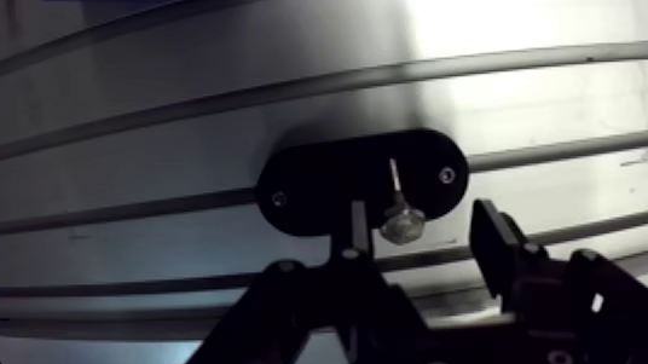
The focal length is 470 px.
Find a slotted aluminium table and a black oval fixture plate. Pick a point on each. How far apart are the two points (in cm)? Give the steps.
Slotted aluminium table: pixel (533, 99), depth ≈ 21.6 cm
Black oval fixture plate: pixel (357, 184), depth ≈ 22.0 cm
Difference in the image plane ≈ 9.8 cm
Depth difference = 22.0 - 21.6 = 0.4 cm
Distance = sqrt(difference in the image plane^2 + depth difference^2) = sqrt(9.8^2 + 0.4^2) = 9.8 cm
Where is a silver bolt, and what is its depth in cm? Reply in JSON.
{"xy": [401, 225], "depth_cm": 18.4}
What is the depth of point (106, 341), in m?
0.259
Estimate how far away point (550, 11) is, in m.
0.201
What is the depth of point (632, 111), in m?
0.215
